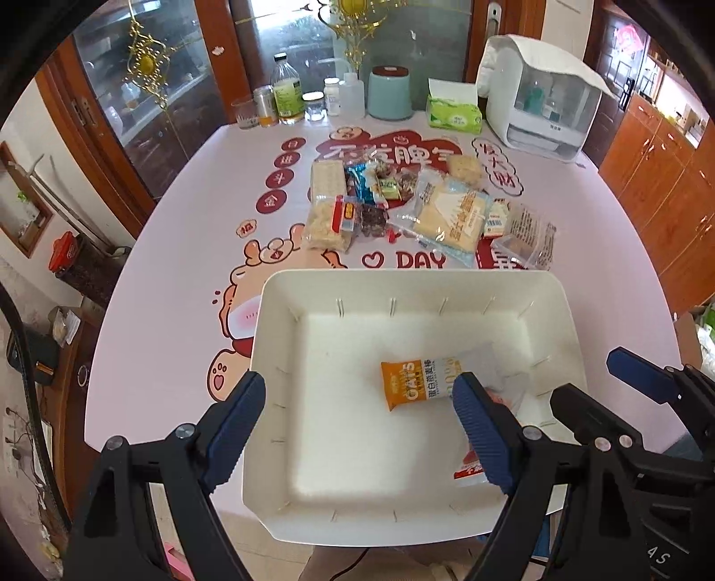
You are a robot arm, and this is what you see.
How far into the scene is point (x=403, y=483), counting from the camera? Measure in centimeters. -> 23.3 cm.
Is point (x=405, y=466) in front of point (x=136, y=239), as seen from the camera? Reply YES or NO. -> YES.
Checking: how far is point (x=334, y=172) from my camera right now? Measure in centimeters. -> 41.7 cm.
